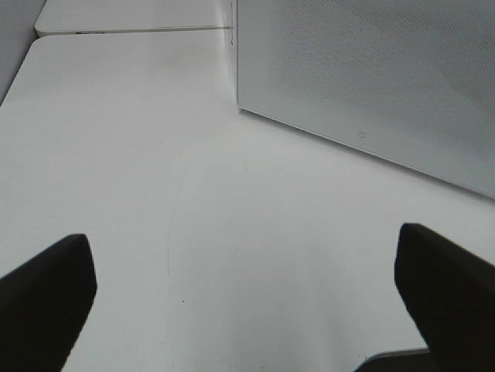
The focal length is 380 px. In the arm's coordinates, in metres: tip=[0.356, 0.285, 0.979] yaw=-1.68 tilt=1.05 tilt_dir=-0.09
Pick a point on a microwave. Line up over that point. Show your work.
Microwave: at (317, 49)
Spot straight below the gripper: below the image
Error right in the image ≈ 0.072 m
Error up in the image ≈ 0.292 m
Image right, in the arm's axes = (cos(yaw), sin(yaw)) = (cos(-1.68), sin(-1.68)) = (-0.109, -0.994)
Image up, in the arm's axes = (-sin(yaw), cos(yaw)) = (0.994, -0.109)
Move = error right × image right + error up × image up = 0.072 × (-0.109, -0.994) + 0.292 × (0.994, -0.109) = (0.282, -0.103) m
New position = tip + move = (0.356, 0.285) + (0.282, -0.103) = (0.638, 0.182) m
Length of the move = √(0.282² + (-0.103)²) = 0.300 m
Lined up before moving (within 0.02 m)? 0.300 ≥ 0.02, so no
